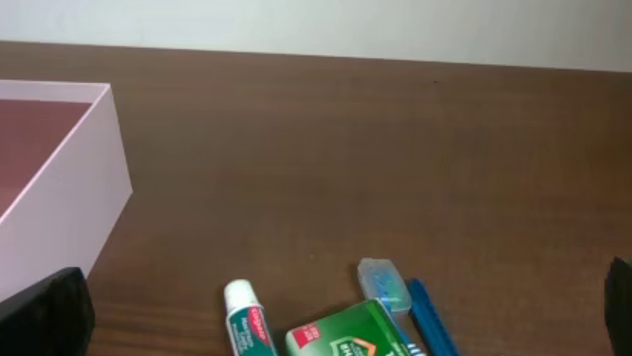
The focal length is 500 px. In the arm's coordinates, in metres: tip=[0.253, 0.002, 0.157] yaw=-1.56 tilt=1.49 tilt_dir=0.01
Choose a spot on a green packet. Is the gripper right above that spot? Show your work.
Green packet: at (345, 350)
Spot straight below the gripper: below the image
Offset right in the image ≈ 0.013 m
Offset up in the image ≈ 0.088 m
Image right, in the arm's axes = (cos(yaw), sin(yaw)) = (cos(-1.56), sin(-1.56)) = (0.011, -1.000)
Image up, in the arm's axes = (-sin(yaw), cos(yaw)) = (1.000, 0.011)
Move = offset right × image right + offset up × image up = 0.013 × (0.011, -1.000) + 0.088 × (1.000, 0.011) = (0.088, -0.012) m
New position = tip + move = (0.253, 0.002) + (0.088, -0.012) = (0.341, -0.010) m
Length of the move = √(0.088² + (-0.012)²) = 0.089 m
Lined up (within 0.02 m)? 0.089 ≥ 0.02, so no
